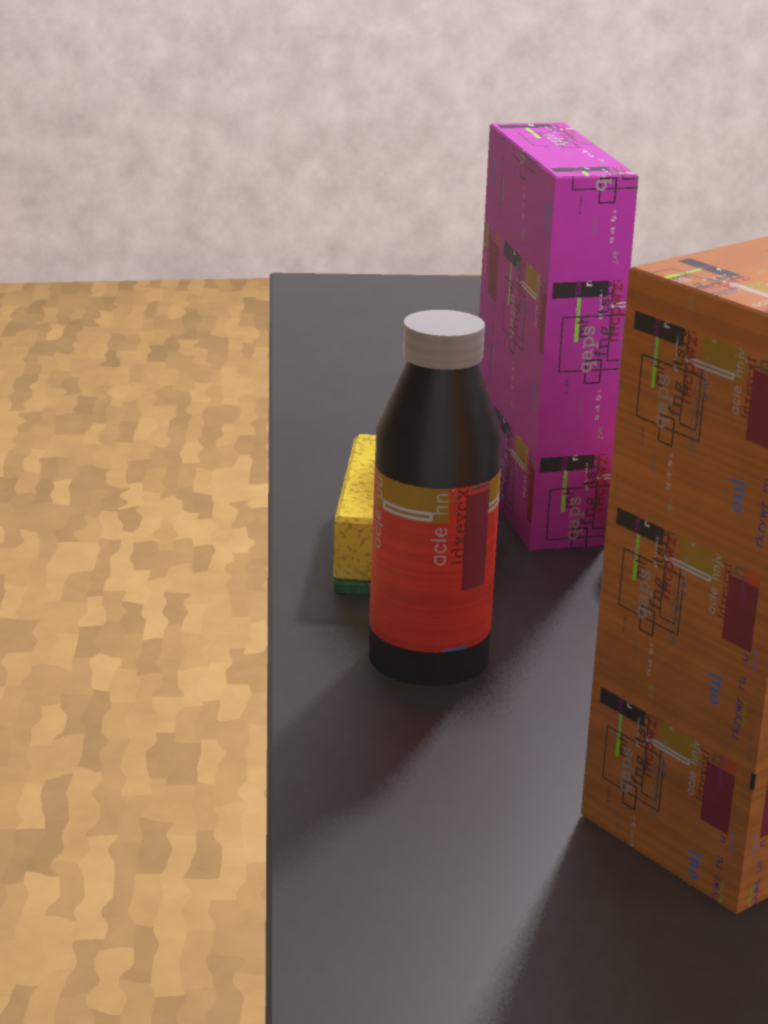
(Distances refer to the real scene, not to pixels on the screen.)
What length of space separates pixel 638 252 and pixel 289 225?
68.6cm

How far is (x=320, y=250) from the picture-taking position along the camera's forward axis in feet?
11.63

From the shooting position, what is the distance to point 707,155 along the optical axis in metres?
3.60

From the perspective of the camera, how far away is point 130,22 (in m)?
3.31

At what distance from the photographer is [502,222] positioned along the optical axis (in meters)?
0.85

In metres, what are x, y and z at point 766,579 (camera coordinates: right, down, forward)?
(0.114, 0.020, 0.559)

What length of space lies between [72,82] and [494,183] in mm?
2622

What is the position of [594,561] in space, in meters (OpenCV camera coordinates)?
(0.094, 0.022, 0.841)

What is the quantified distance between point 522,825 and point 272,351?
49.2cm

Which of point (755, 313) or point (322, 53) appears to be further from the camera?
point (322, 53)

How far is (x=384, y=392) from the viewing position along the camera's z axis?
102.8 centimetres

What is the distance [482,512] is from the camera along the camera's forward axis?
0.71 m

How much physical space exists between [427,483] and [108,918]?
3.739ft

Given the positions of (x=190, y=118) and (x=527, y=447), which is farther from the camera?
(x=190, y=118)

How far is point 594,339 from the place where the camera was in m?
0.81

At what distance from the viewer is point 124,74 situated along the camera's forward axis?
3351mm

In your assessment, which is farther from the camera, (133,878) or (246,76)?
(246,76)
